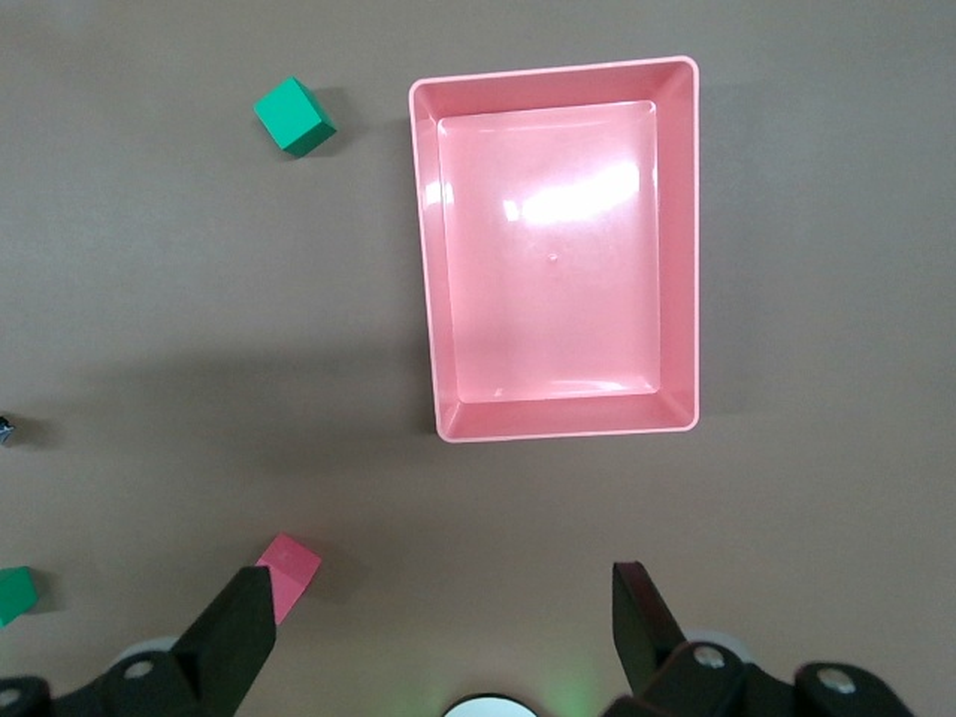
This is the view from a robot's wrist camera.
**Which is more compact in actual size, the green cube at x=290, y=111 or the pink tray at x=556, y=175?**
The green cube.

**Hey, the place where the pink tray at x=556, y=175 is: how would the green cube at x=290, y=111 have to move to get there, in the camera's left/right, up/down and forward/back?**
0.253 meters to the right, 0.046 meters down, 0.046 meters forward.

